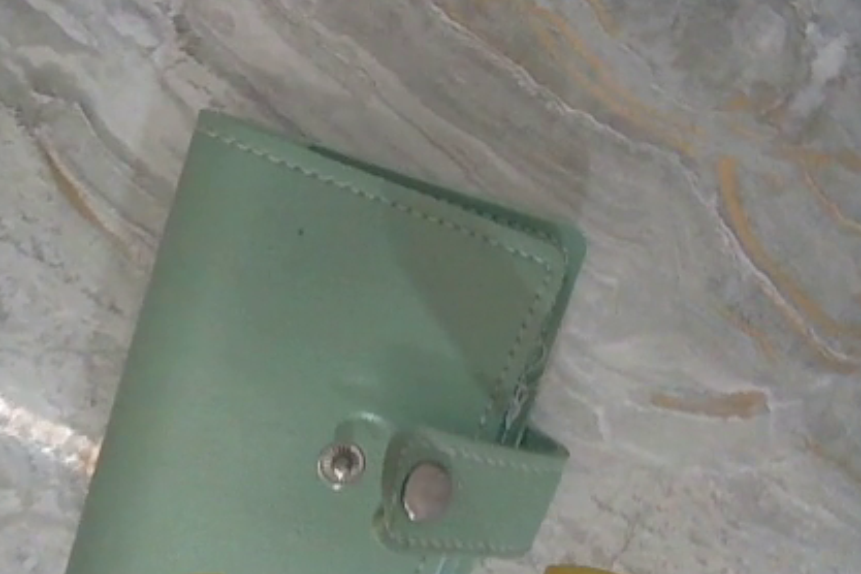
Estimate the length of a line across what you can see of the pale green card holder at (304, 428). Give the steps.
True size ≈ 8.4 cm
Opposite edges: (126, 365), (555, 493)
Apparent size = √((555 - 126)² + (493 - 365)²) = 448 px
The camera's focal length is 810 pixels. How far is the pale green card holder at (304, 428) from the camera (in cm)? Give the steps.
Distance from the camera = focal length × true size / apparent size = 810 × 8.4 / 448 = 15.2 cm
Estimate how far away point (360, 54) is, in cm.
15.6
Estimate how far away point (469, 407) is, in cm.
15.2
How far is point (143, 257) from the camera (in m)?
0.164
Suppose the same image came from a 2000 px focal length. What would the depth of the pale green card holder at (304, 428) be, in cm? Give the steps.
Distance from the camera = focal length × true size / apparent size = 2000 × 8.4 / 448 = 37.5 cm
